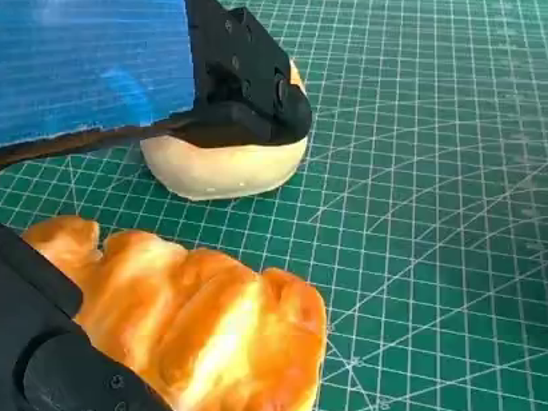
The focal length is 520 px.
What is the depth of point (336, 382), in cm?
17.8
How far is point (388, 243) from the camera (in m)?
0.213
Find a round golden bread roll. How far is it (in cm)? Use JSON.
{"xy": [194, 172], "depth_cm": 21.4}
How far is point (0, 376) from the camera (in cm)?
8.1
